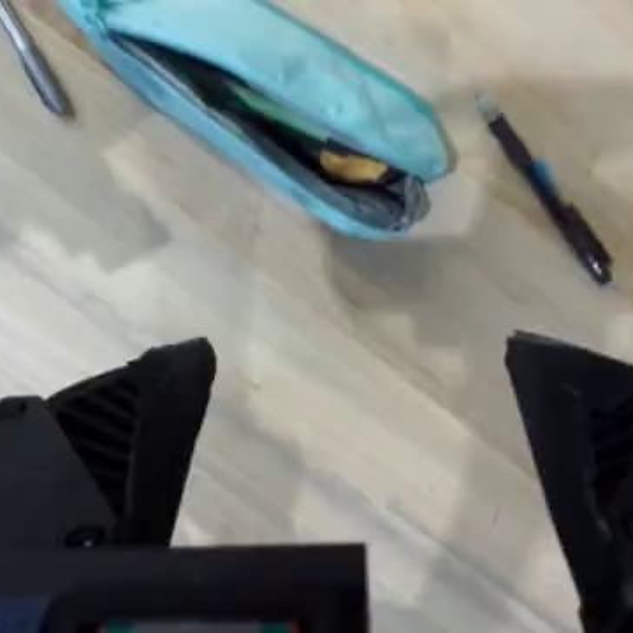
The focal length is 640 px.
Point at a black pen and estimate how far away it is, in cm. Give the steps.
Location: (568, 220)
Edge pixels: (482, 99), (610, 280)
Span in the image = sqrt((610 - 482)^2 + (280 - 99)^2) = 222 px
Real span: about 13.9 cm
Depth = focal length * real span / span in the image = 640 * 13.9 / 222 = 40.1 cm
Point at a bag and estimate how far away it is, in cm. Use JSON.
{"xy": [331, 130], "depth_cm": 34.0}
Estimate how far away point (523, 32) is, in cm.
38.6
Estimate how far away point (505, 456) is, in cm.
45.8
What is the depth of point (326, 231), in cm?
43.2
